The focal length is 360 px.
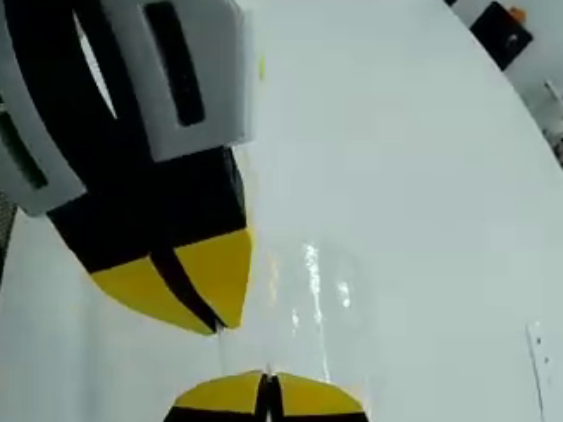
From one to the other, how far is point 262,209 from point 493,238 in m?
0.364

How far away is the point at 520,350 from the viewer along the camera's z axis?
0.382 m

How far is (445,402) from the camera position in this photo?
295 mm

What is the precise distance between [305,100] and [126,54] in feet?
1.244

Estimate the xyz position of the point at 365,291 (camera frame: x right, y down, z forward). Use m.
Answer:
(0.077, 0.074, 0.320)

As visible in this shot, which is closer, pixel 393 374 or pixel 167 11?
pixel 167 11

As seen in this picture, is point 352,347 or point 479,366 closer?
point 352,347

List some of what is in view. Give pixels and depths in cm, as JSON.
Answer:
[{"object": "long white table", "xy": [438, 150], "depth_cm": 51.4}]

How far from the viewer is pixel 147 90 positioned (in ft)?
0.236

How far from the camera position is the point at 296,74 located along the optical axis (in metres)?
0.446

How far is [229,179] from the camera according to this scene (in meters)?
0.093

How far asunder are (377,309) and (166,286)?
247mm

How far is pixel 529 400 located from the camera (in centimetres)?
34.7

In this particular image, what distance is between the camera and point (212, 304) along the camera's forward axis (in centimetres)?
12.2

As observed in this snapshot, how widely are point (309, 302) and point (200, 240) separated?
20.3 cm

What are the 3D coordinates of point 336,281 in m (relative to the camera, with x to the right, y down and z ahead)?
(0.048, 0.062, 0.312)

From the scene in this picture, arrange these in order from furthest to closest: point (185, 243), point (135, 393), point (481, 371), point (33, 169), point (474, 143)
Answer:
point (474, 143)
point (481, 371)
point (135, 393)
point (185, 243)
point (33, 169)

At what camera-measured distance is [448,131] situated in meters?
0.570
